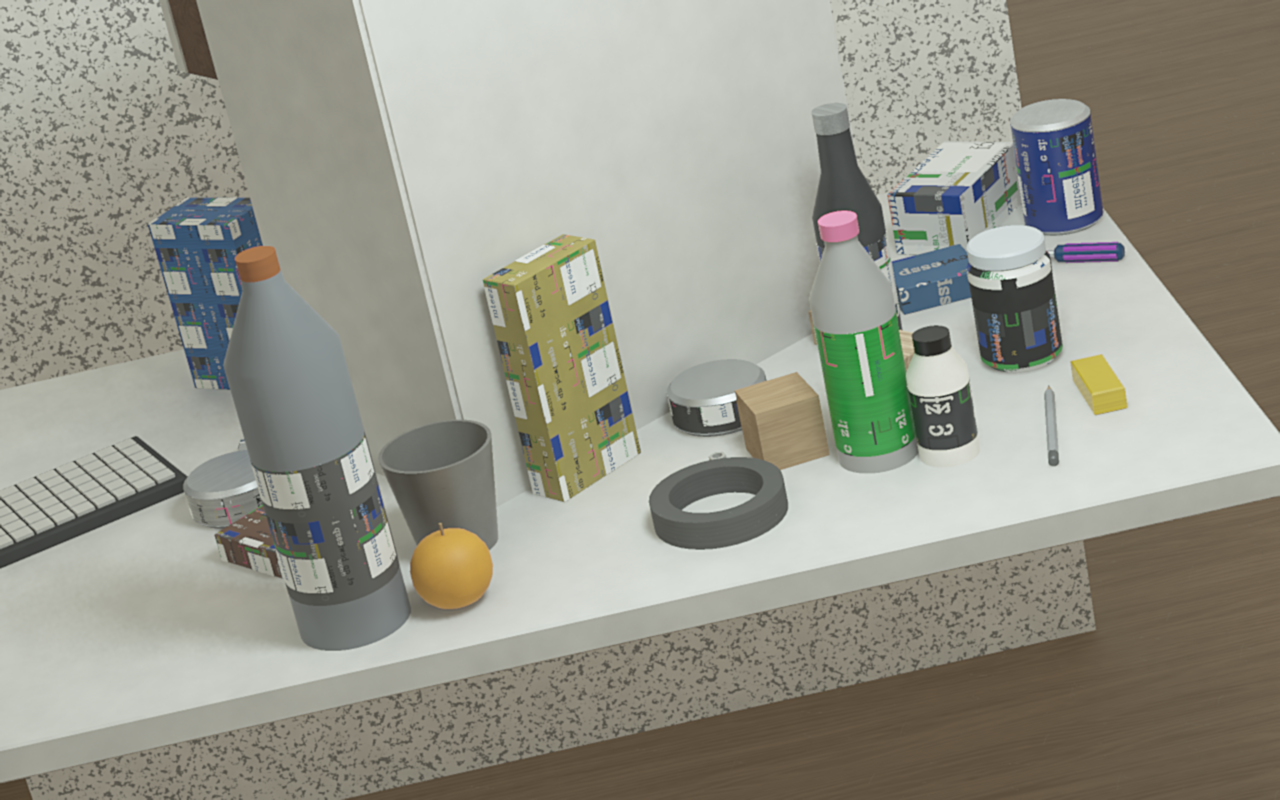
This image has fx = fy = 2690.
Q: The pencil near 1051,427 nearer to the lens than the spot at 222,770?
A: Yes
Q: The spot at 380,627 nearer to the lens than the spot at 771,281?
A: Yes
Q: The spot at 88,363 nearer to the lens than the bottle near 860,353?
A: No
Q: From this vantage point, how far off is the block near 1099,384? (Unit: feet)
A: 7.1
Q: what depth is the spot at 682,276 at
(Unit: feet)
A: 7.5
